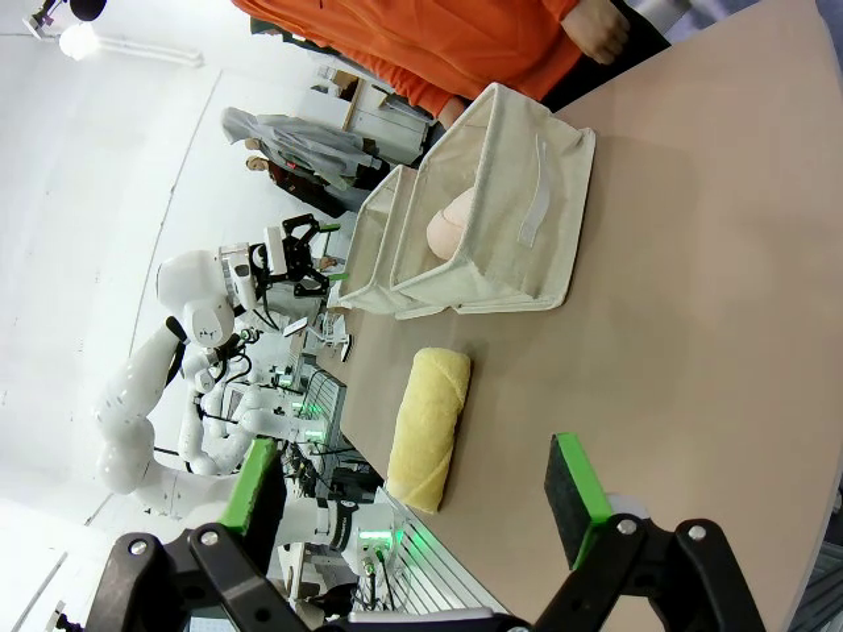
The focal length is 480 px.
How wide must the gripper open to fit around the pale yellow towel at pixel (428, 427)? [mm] 80 millimetres.
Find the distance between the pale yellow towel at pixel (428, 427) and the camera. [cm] 61 centimetres.
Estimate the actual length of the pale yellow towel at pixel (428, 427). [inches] 8 inches.
